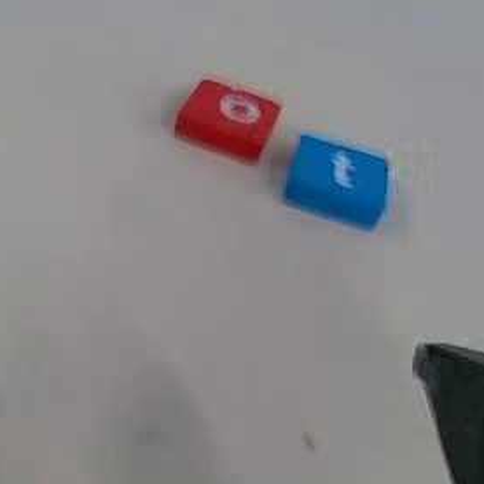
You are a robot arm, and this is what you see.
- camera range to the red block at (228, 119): 0.253 m
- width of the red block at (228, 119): 0.032 m
